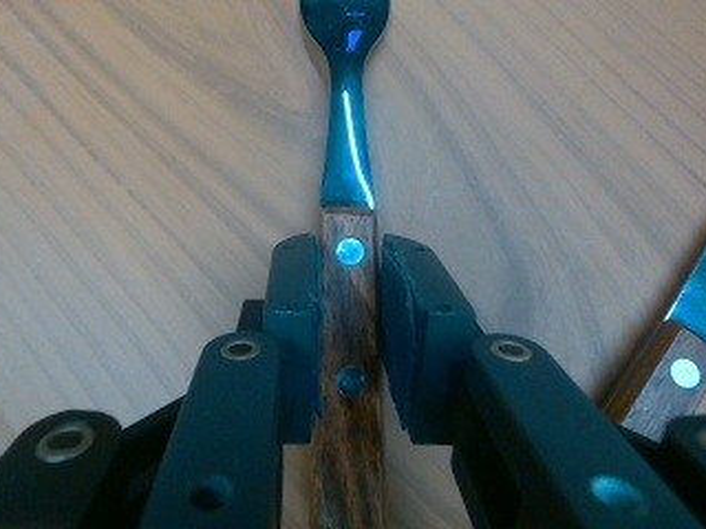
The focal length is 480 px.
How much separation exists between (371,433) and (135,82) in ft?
0.339

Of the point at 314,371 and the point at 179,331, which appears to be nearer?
the point at 314,371

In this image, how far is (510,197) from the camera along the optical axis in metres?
0.121

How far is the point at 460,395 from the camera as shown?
0.245 ft

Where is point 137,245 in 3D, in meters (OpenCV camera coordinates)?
(-0.052, -0.005, 0.111)

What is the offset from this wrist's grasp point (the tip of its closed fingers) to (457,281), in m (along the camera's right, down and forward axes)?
(0.026, -0.003, 0.003)

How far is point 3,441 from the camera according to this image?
0.100 meters

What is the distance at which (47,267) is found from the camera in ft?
0.356

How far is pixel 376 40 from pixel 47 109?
0.087 metres

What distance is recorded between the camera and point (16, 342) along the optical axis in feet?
0.343

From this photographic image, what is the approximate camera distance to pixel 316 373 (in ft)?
0.252

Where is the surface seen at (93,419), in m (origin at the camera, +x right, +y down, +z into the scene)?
(-0.033, 0.020, 0.058)

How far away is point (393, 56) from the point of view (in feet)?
0.414

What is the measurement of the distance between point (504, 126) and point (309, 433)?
90 mm

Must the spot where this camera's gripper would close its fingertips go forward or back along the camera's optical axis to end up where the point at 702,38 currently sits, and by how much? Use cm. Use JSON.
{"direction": "forward", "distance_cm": 2.0}

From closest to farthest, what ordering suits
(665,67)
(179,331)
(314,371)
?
(314,371), (179,331), (665,67)

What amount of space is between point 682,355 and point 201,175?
0.374ft

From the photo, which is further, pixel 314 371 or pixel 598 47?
pixel 598 47

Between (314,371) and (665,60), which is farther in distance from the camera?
(665,60)

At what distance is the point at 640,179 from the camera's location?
0.124 meters

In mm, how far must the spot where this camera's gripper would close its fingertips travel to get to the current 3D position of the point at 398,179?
31

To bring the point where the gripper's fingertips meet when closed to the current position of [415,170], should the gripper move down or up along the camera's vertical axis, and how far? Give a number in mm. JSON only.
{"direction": "up", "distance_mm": 30}

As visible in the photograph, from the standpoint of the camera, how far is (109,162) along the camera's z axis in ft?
0.376

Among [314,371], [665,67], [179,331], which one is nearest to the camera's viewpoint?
[314,371]

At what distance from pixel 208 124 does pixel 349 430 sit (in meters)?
0.082

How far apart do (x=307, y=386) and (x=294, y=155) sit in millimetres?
63

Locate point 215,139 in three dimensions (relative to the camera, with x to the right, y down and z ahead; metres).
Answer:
(-0.035, -0.031, 0.118)
